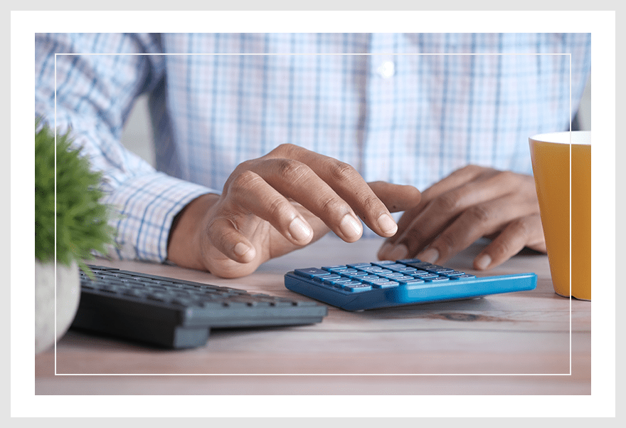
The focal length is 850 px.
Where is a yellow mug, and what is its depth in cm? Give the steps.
Location: (560, 206)
Edges: (558, 132), (575, 298)
Size in pixels = √((575 − 558)² + (298 − 132)²) = 167 px
Real size ≈ 10.7 cm
Distance from the camera = focal length × real size ÷ size in pixels = 850 × 10.7 ÷ 167 = 54.5 cm
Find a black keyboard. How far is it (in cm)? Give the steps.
Location: (178, 308)
Edges: (80, 303), (326, 314)
Size in pixels = √((326 − 80)² + (314 − 303)²) = 246 px
Real size ≈ 13.9 cm
Distance from the camera = focal length × real size ÷ size in pixels = 850 × 13.9 ÷ 246 = 48.0 cm
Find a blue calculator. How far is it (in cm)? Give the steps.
Location: (398, 284)
Edges: (284, 284), (536, 284)
Size in pixels = 536 − 284 = 252 px
Real size ≈ 16.1 cm
Distance from the camera = focal length × real size ÷ size in pixels = 850 × 16.1 ÷ 252 = 54.3 cm
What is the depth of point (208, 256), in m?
0.654
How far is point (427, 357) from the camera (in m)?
0.476
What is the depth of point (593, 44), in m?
0.521
